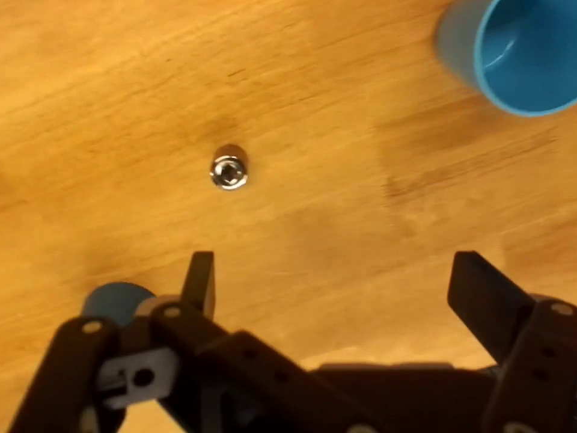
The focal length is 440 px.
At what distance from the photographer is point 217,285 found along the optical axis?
384mm

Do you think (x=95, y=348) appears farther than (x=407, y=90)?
No

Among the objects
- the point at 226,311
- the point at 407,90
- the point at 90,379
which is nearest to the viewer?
the point at 90,379

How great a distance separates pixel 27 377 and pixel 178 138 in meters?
0.289

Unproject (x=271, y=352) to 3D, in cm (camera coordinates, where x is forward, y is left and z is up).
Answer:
(9.1, 0.4, -2.8)

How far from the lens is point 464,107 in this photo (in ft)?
1.100

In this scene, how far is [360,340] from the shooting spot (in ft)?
1.380

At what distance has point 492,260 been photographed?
1.293ft

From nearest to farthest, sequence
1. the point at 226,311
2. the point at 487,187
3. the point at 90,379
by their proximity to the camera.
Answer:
1. the point at 90,379
2. the point at 487,187
3. the point at 226,311

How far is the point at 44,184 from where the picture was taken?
334 millimetres

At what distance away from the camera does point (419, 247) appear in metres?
0.383

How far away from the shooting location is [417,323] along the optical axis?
41.7 cm

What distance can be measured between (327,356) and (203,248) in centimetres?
16.4

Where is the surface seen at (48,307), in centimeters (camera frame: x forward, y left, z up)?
(38.1, 21.5, -8.2)

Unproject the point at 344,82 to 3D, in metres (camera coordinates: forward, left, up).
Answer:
(0.320, -0.040, 0.096)

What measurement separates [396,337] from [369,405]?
35.7cm

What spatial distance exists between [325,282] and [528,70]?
217 mm

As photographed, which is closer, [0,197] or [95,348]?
[95,348]

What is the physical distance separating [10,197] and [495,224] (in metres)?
0.394

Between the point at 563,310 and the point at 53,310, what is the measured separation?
390mm

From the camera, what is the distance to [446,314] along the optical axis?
1.363ft

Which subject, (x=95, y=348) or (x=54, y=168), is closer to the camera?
(x=95, y=348)

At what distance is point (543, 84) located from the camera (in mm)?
277
